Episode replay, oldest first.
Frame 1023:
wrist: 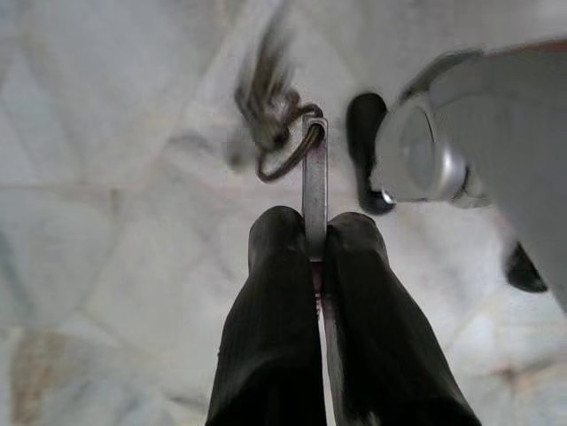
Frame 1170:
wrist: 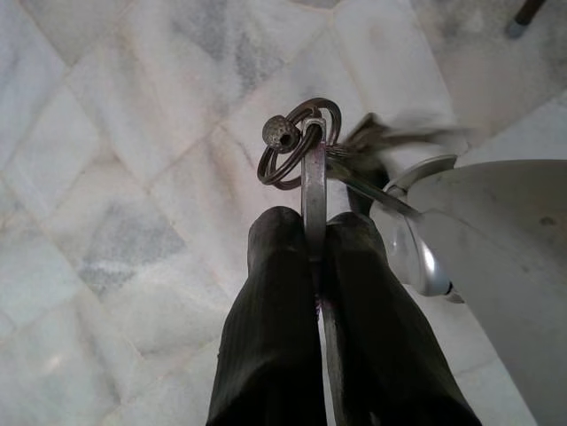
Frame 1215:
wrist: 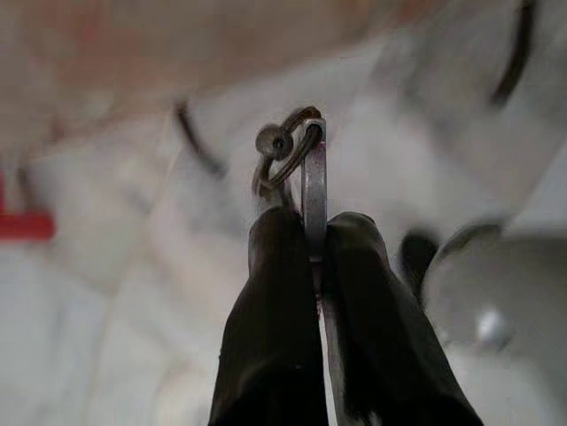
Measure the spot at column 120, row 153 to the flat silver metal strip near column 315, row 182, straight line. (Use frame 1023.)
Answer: 67.7 cm
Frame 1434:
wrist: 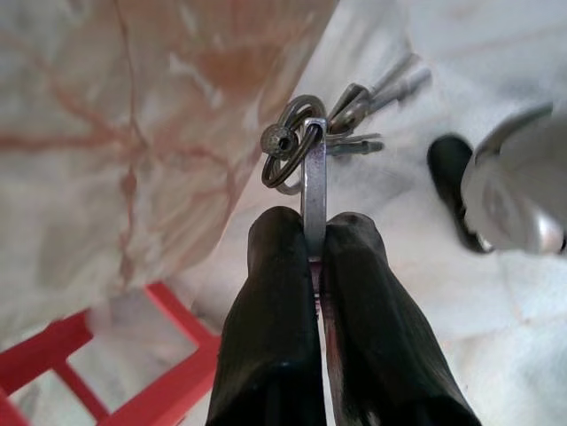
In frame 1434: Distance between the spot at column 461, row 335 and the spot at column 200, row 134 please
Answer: 56.5 cm
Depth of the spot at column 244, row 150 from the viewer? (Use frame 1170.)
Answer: 65.8 cm
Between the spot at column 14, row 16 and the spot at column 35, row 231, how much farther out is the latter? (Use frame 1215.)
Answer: 54.1 cm
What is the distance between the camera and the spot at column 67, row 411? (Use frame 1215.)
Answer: 80.8 cm
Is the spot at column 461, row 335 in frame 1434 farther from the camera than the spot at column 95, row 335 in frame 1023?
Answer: No
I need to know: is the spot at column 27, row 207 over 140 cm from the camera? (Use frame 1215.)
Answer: No
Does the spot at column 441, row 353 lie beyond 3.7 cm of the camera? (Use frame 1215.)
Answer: Yes
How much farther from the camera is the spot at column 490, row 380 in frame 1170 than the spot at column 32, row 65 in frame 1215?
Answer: 35.9 cm
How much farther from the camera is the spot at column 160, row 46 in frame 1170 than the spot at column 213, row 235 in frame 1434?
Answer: 20.1 cm
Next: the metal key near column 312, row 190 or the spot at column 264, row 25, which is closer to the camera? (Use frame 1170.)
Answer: The metal key near column 312, row 190
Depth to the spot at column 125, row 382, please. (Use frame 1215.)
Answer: 76.5 cm
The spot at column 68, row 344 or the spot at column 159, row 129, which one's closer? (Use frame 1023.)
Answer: The spot at column 159, row 129
